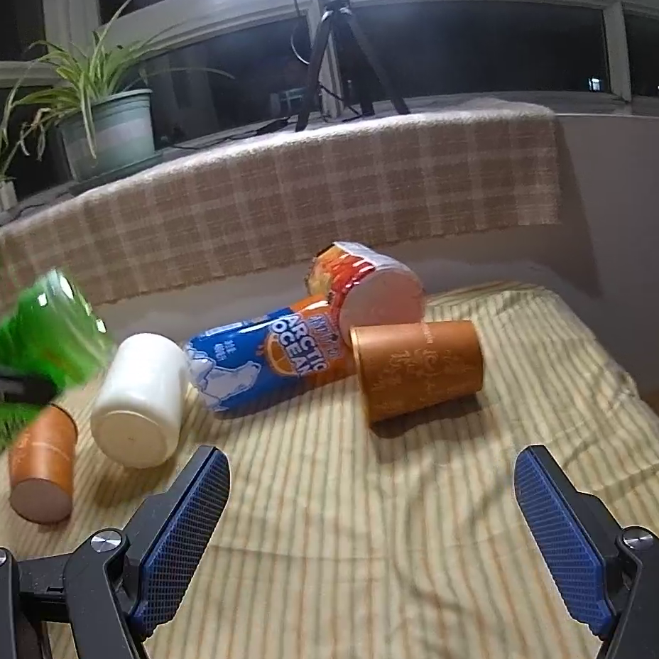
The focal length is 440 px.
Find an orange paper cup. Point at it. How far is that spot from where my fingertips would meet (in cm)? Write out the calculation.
Where the fingertips would meet: at (377, 454), depth: about 12.9 cm
Orange paper cup: at (410, 366), depth: about 27.3 cm
Ahead = object depth - fingertip depth = 27.3 - 12.9 = 14.4 cm
Right of the fingertips: about 2.2 cm
Down from the fingertips: about -1.6 cm
Total distance = sqrt(ahead^2 + right^2 + down^2) = sqrt(14.4^2 + 2.2^2 + (-1.6)^2) = 14.7 cm
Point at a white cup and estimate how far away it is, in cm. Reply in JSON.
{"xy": [138, 411], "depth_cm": 26.6}
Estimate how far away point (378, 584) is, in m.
0.198
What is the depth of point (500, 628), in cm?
16.2
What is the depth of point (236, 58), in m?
0.972
